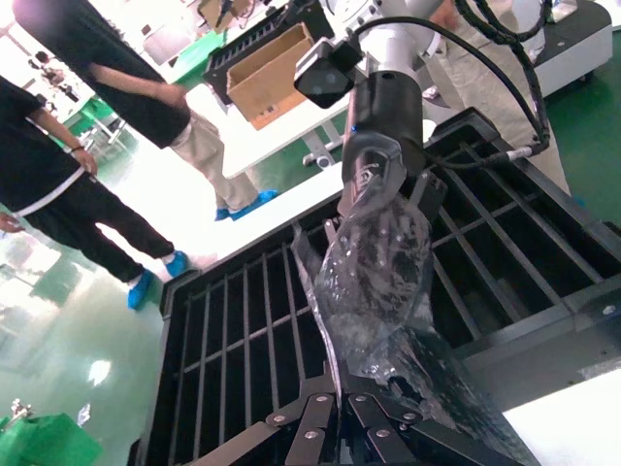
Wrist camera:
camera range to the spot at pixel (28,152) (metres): 1.71
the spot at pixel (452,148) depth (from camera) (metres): 0.56
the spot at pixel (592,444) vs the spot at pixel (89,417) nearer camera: spot at pixel (592,444)
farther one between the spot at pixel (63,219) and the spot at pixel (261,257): spot at pixel (63,219)
